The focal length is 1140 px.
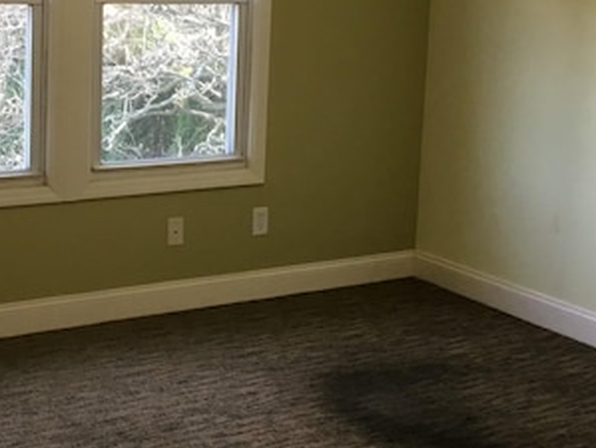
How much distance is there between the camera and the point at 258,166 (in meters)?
4.77

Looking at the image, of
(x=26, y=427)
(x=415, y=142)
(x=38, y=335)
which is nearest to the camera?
(x=26, y=427)

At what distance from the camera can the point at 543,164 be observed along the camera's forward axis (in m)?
4.69

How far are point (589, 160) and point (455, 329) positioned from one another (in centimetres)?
84

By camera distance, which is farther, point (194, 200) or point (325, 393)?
point (194, 200)

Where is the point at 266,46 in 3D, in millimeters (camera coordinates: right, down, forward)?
(-129, -728, 4647)

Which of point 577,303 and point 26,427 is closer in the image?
point 26,427

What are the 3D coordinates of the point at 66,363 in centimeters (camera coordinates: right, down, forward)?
(-82, 50, 403)

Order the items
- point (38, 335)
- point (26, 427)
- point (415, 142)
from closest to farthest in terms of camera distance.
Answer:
point (26, 427), point (38, 335), point (415, 142)

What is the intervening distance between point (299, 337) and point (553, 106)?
4.45ft

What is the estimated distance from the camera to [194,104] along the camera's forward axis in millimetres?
4628

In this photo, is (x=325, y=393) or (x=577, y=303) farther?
(x=577, y=303)

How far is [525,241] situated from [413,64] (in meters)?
0.93

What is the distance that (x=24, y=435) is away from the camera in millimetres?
3445

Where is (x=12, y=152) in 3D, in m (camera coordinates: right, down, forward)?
(-1.08, -0.27, 4.23)

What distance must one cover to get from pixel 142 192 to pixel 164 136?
0.26 metres

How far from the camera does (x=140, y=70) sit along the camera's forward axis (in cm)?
444

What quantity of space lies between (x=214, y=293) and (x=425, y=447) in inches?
57.0

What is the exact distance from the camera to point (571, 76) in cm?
452

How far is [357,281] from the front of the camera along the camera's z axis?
517 centimetres

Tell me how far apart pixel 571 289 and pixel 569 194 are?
377 millimetres

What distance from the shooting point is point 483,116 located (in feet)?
16.1

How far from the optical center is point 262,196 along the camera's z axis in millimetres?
4822
